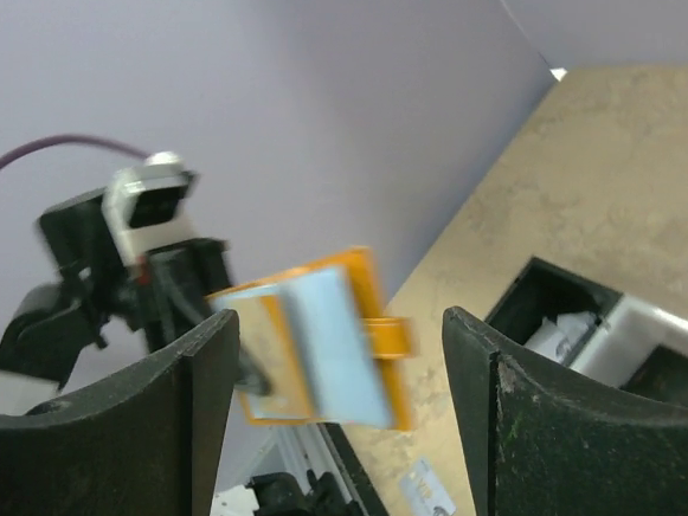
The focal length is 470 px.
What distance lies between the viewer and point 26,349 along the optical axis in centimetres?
38.2

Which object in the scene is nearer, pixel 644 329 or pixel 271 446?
pixel 644 329

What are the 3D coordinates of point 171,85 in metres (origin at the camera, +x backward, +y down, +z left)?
(-0.628, -0.233, 0.234)

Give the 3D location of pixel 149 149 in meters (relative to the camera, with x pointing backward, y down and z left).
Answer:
(-0.644, -0.150, 0.269)

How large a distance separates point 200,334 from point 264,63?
62.3cm

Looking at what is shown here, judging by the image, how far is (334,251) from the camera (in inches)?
31.28

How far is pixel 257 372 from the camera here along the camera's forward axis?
318 millimetres

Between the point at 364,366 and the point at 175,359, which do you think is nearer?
the point at 175,359

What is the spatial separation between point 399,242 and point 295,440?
0.394 m

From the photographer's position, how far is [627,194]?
0.573 meters

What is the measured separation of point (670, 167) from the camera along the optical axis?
1.798 feet

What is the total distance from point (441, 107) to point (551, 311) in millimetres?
398

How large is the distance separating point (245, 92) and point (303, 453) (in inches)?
22.79

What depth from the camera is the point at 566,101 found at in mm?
747

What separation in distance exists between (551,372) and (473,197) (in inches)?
29.08

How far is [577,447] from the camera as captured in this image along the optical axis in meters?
0.063

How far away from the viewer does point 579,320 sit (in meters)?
0.521

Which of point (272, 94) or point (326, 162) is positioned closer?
point (272, 94)

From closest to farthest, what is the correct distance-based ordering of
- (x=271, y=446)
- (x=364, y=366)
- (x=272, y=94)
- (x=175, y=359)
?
1. (x=175, y=359)
2. (x=364, y=366)
3. (x=272, y=94)
4. (x=271, y=446)

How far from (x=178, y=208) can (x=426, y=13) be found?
22.21 inches

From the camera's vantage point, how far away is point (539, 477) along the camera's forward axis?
2.98 inches

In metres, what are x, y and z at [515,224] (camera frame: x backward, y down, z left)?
(-0.689, -0.050, -0.255)

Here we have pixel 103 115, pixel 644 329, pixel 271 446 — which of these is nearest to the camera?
pixel 644 329
